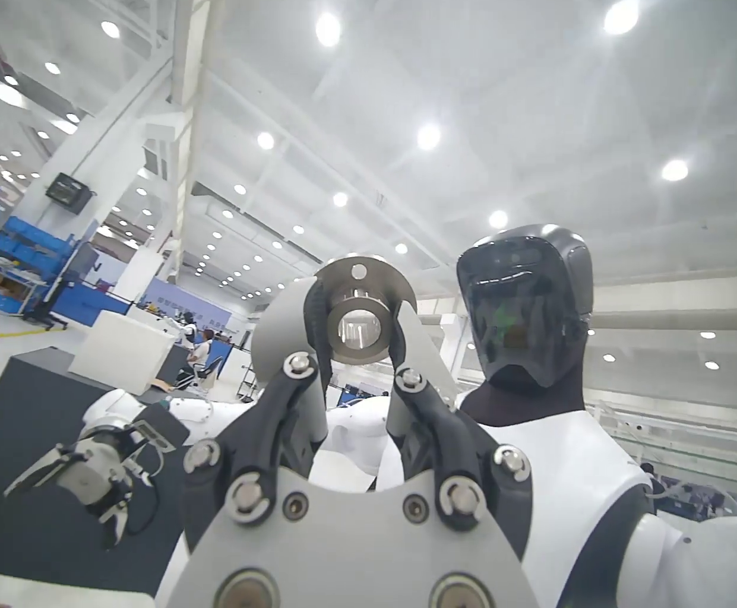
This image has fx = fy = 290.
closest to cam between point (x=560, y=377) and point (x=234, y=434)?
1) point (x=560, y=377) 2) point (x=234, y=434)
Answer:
2) point (x=234, y=434)
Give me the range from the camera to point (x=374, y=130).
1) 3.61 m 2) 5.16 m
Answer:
2) 5.16 m
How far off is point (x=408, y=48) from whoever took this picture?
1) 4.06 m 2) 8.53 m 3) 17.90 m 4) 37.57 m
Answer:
1) 4.06 m
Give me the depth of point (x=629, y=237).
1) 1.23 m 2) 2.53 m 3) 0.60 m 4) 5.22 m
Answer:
4) 5.22 m
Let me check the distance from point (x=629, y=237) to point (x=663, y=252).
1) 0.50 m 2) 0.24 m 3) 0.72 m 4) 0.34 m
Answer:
3) 0.72 m
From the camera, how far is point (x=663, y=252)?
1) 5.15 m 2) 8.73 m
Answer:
1) 5.15 m
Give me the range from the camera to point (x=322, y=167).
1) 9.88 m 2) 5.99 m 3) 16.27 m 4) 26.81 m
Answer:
2) 5.99 m
